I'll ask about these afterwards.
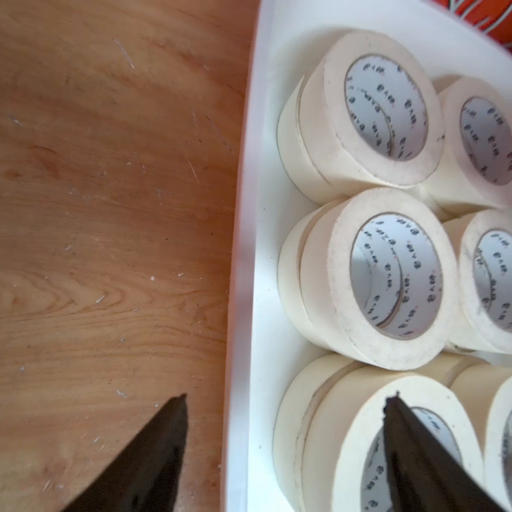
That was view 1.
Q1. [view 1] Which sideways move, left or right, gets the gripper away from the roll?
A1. Left

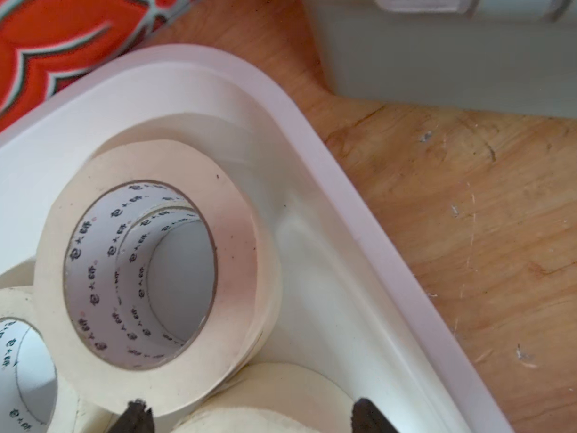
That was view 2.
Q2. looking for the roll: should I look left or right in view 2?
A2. Left

